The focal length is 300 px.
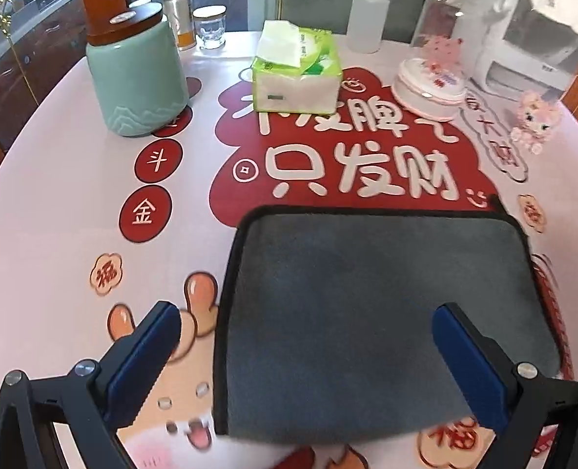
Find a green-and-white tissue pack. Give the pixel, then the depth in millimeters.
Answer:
[298, 77], 291 millimeters

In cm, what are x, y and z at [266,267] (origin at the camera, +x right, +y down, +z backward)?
(-1.7, 2.5, -22.6)

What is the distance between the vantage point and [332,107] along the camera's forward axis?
328mm

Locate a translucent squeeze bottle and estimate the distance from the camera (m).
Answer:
(369, 16), 0.379 m

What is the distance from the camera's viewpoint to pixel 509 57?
12.72 inches

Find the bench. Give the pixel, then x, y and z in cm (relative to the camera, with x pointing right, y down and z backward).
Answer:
(61, 241), at (-23.1, 1.0, -24.1)

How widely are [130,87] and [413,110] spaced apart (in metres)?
0.346

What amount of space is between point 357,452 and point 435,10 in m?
0.444

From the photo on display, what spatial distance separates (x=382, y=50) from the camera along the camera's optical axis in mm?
451

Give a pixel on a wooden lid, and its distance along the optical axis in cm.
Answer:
(128, 26), 20.5 cm

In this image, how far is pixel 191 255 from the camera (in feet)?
0.800

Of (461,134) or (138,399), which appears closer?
(138,399)

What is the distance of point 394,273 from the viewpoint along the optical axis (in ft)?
0.759

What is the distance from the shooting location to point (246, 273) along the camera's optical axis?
221mm

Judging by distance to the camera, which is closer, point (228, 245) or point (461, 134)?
point (228, 245)

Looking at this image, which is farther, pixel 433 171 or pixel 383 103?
pixel 383 103

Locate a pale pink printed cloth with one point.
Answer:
(37,241)

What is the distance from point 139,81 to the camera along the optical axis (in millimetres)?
253

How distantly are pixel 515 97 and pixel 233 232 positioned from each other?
55.9 cm

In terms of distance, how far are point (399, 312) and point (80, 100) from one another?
0.517 m

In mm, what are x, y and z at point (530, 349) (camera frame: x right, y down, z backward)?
(209, 106, -186)

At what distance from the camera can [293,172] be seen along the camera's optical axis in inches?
11.48
